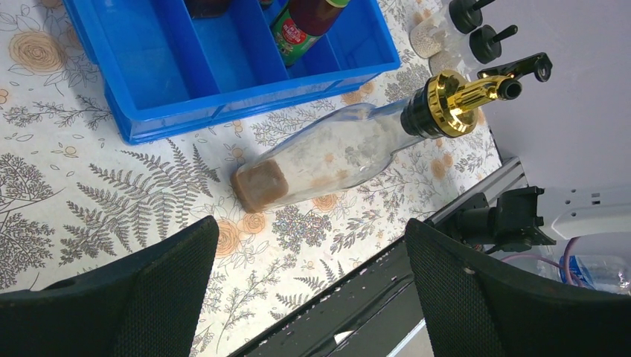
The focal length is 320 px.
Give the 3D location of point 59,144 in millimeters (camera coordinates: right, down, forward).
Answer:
(-228, -33, 281)

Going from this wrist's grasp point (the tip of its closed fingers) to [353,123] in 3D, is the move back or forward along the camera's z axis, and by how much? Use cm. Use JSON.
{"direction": "forward", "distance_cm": 5.7}

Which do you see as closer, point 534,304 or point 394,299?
point 534,304

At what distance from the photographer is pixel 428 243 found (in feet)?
0.39

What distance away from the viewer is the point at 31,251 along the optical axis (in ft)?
0.84

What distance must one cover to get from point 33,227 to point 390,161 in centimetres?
29.1

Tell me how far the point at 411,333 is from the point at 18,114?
1.700 feet

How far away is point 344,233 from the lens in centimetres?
43.5

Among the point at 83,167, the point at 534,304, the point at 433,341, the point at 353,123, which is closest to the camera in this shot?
the point at 534,304

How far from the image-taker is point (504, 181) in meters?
0.70

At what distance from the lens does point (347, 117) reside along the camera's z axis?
21.0 centimetres

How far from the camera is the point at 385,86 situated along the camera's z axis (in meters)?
0.54

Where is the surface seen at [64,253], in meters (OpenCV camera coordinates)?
(-0.215, 0.061, 0.269)

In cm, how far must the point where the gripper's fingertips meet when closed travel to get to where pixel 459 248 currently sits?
6.7

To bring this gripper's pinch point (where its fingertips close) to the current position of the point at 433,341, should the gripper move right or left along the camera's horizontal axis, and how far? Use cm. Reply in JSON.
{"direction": "right", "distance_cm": 4.4}

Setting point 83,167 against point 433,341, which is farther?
point 83,167

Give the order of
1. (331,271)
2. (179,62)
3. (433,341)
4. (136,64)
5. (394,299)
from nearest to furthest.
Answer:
(433,341), (136,64), (179,62), (331,271), (394,299)

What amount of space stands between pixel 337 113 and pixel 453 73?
78 millimetres

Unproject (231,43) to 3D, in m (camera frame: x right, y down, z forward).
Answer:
(-0.105, -0.169, 0.388)

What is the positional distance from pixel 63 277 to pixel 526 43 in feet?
2.78

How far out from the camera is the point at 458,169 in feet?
2.02

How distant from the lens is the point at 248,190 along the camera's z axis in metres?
0.33

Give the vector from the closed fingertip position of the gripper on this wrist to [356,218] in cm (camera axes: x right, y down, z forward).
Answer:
(5.8, 3.3, 30.3)

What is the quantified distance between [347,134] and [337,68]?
0.742 ft

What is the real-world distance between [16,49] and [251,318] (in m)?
0.33

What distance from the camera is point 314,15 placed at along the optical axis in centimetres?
32.7

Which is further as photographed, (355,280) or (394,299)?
(394,299)
